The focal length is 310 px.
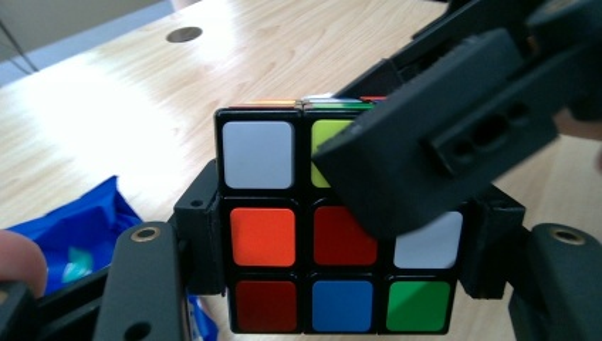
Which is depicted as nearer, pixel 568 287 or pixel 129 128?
pixel 568 287

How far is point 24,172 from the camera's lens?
0.253 metres

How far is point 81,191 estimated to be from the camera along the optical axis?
0.234 meters

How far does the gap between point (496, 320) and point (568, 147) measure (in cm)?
15.6

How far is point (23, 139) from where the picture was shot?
11.17 inches

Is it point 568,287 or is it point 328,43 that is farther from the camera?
point 328,43

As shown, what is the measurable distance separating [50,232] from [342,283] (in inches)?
7.01

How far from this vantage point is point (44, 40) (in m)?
1.232

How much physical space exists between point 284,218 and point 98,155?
0.251 meters

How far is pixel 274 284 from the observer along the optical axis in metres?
0.080

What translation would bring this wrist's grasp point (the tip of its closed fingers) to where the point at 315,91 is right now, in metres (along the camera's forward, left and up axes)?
(0.187, -0.006, 0.083)

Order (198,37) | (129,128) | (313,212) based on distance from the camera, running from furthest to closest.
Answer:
(198,37) > (129,128) > (313,212)

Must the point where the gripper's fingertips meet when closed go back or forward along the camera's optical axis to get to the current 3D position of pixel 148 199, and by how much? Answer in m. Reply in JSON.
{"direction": "forward", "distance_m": 0.111}

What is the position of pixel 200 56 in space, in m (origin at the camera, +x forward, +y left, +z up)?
(0.372, 0.119, 0.138)

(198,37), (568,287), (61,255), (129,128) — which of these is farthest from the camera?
(198,37)

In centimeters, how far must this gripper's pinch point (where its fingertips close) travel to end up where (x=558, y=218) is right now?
16.8

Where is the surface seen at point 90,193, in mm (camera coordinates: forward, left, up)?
(182, 124, -14)

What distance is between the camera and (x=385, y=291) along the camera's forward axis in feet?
0.258

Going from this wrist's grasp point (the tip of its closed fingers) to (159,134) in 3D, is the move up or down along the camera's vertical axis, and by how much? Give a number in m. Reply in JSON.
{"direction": "up", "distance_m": 0.038}

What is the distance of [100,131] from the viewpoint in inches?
11.17

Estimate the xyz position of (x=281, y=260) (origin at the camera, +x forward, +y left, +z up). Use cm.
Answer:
(7.8, 0.4, -2.3)

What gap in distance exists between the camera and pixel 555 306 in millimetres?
51

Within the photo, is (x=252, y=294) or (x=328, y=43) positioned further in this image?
(x=328, y=43)

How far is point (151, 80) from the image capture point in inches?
13.39

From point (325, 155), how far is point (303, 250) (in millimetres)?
28

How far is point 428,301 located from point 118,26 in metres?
1.780

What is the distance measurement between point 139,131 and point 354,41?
0.256m
